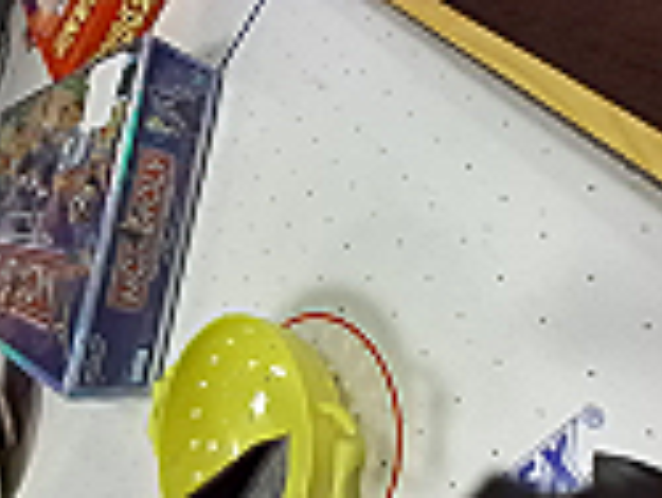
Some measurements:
nearest to cam (the spot at pixel (x=320, y=325)|the spot at pixel (x=479, y=103)) ... the spot at pixel (x=479, y=103)
nearest to cam (the spot at pixel (x=421, y=66)|the spot at pixel (x=548, y=235)) ... the spot at pixel (x=548, y=235)
nearest to cam (the spot at pixel (x=468, y=182)|the spot at pixel (x=29, y=50)) ... the spot at pixel (x=468, y=182)
real distance the spot at pixel (x=468, y=182) to the spot at pixel (x=421, y=66) ... 7.7 cm
depth of the spot at pixel (x=256, y=235) ... 32.6 cm
